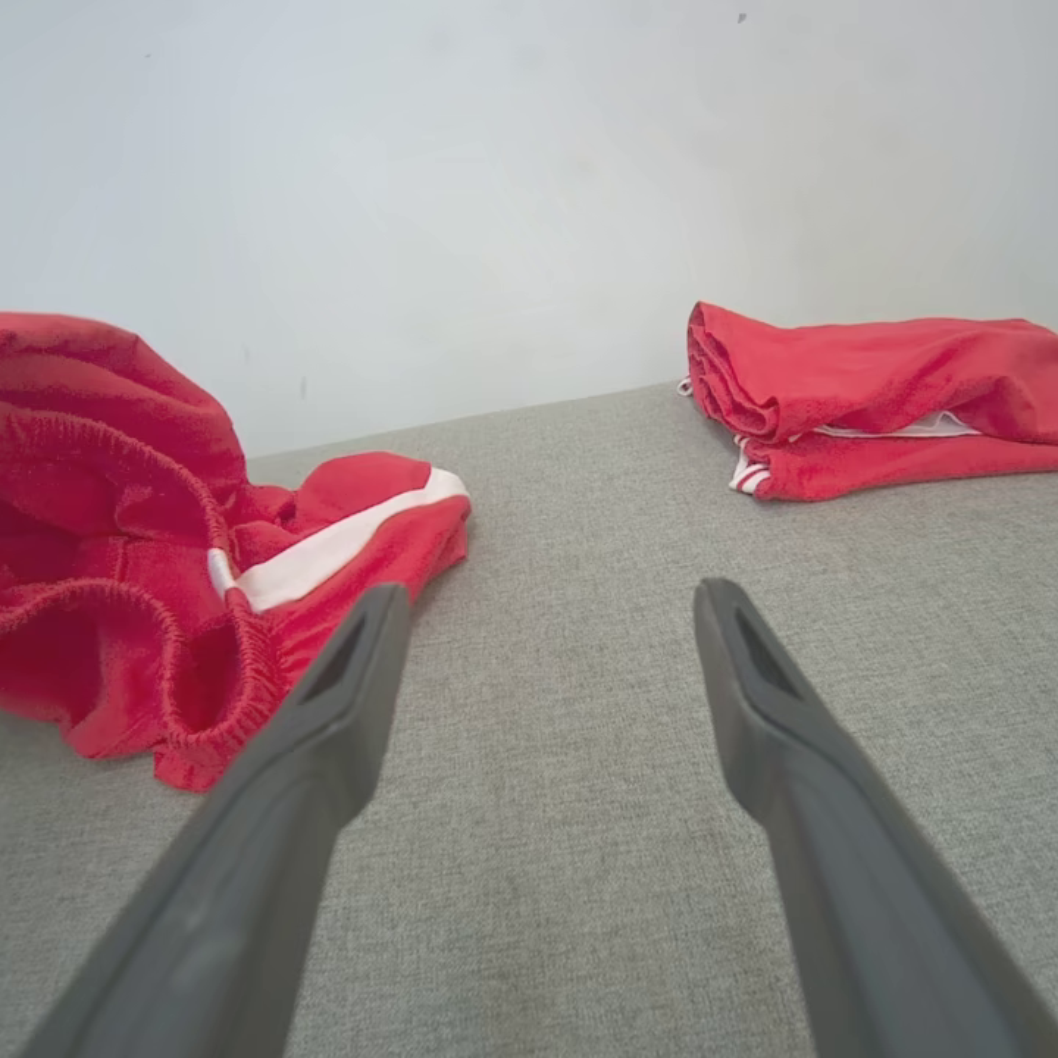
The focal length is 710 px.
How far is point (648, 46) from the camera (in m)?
0.494
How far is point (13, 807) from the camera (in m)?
0.220
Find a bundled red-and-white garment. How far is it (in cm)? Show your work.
Location: (43, 563)
Edge pixels: (12, 710), (126, 333)
Size in the image = √((126 − 12)² + (710 − 333)²) = 394 px
Actual size ≈ 12.8 cm
Distance = focal length × actual size ÷ size in the image = 710 × 12.8 ÷ 394 = 23.1 cm
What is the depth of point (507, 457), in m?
0.382
